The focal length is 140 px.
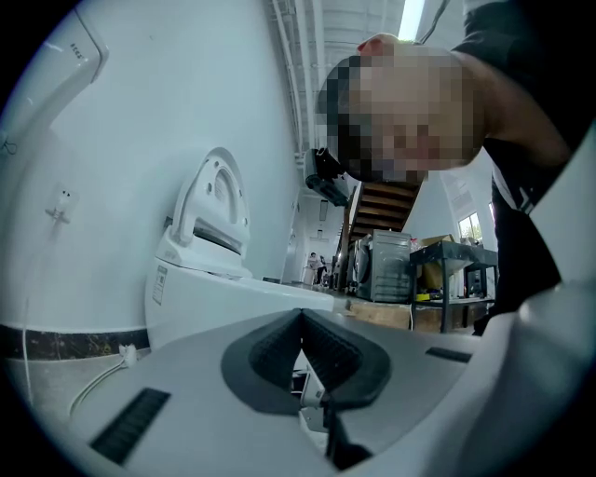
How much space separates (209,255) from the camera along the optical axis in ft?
1.361

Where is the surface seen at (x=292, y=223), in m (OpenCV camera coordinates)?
(-0.097, -0.348, 2.816)

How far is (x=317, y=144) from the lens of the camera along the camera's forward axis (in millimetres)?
1998

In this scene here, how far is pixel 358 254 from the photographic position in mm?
1866

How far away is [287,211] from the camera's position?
7.617 feet

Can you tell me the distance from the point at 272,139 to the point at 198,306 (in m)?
1.616

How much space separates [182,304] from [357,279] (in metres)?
1.896

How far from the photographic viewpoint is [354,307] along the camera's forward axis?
3.914 ft

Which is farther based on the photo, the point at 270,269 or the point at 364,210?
the point at 364,210

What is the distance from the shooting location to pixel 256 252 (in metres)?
1.355

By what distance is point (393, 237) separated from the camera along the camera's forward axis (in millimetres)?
1450

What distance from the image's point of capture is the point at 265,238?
1.549 m

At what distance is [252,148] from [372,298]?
1.800m

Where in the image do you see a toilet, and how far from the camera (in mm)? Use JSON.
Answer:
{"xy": [232, 303], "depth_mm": 264}

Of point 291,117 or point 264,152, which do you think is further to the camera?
point 291,117

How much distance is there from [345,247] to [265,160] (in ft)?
8.809

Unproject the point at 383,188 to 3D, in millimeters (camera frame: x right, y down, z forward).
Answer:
(1704, -1030, 2444)

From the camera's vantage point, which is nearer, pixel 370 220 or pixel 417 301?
pixel 417 301
